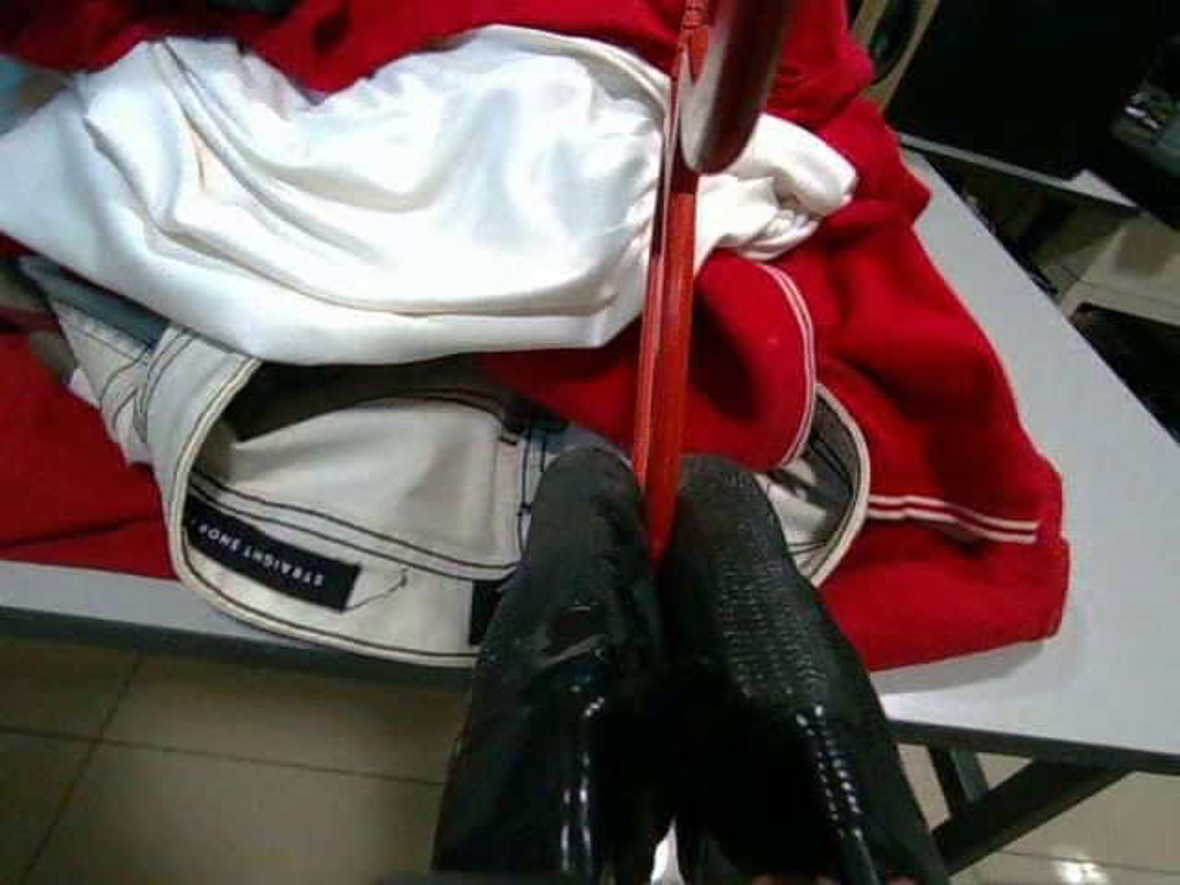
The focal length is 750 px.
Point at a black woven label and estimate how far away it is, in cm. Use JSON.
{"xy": [318, 579], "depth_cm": 20.9}
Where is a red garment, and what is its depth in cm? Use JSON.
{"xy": [80, 507], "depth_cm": 22.2}
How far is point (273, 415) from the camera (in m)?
0.212
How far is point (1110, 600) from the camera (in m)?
0.339
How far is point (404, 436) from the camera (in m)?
0.228
